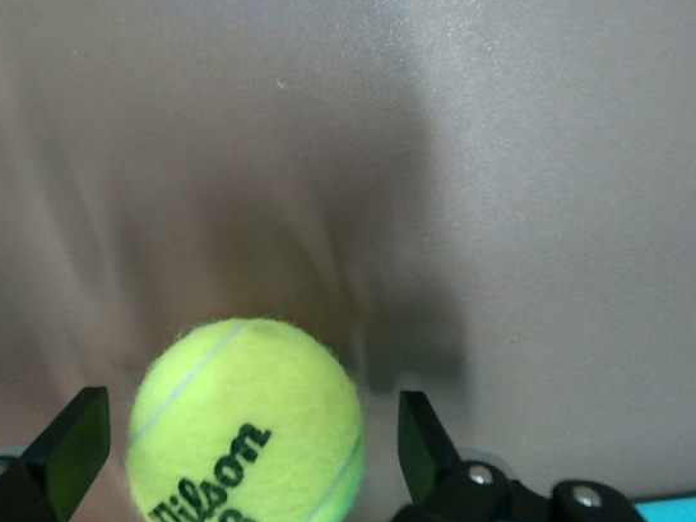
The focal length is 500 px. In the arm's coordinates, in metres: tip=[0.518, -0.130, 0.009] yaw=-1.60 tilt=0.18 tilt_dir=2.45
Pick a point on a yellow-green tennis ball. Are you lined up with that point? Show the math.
Yellow-green tennis ball: pixel (246, 438)
Where the gripper would land: (258, 402)
Offset right in the image ~ 0.004 m
Offset up in the image ~ 0.016 m (as if seen from straight overhead; perspective puts the point's pixel below the landing spot)
Image right, in the arm's axes = (cos(yaw), sin(yaw)) = (cos(-1.60), sin(-1.60)) = (-0.029, -1.000)
Image up, in the arm's axes = (-sin(yaw), cos(yaw)) = (1.000, -0.029)
Move = offset right * image right + offset up * image up = 0.004 * (-0.029, -1.000) + 0.016 * (1.000, -0.029) = (0.016, -0.004) m
New position = tip + move = (0.518, -0.130) + (0.016, -0.004) = (0.534, -0.134) m
Distance to move = sqrt(0.016**2 + (-0.004)**2) = 0.016 m
Lined up (within 0.02 m)? 0.016 < 0.02, so yes
